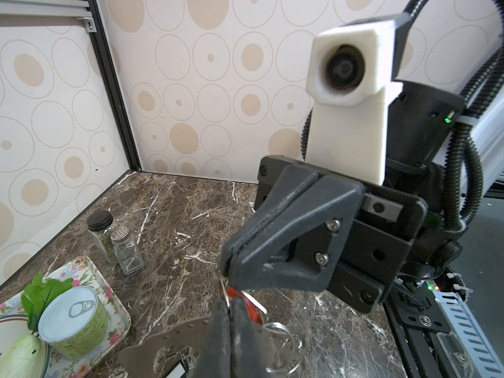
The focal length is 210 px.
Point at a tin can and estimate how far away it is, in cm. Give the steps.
Position in the image: (74, 319)
Opposite edges: (53, 300), (99, 345)
Size in the image = √((99 - 53)² + (345 - 300)²) = 64 px
Actual size ≈ 9.4 cm
Depth = focal length · actual size / size in the image = 210 · 9.4 / 64 = 30.8 cm
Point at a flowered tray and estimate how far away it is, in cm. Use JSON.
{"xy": [80, 269], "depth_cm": 43.5}
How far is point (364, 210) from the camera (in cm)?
11.7
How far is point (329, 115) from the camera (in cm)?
12.7
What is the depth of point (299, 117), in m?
0.601
